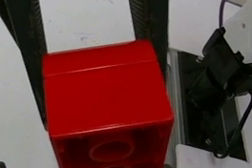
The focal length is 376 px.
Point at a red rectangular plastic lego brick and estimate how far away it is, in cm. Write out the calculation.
Location: (107, 127)
Edges: (50, 137), (173, 118)
Apparent span = √((173 - 50)² + (137 - 118)²) = 124 px
Physical span ≈ 3.2 cm
Depth = focal length × physical span / apparent span = 376 × 3.2 / 124 = 9.7 cm
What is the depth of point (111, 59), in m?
0.106
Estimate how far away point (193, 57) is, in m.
0.683
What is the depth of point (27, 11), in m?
0.109
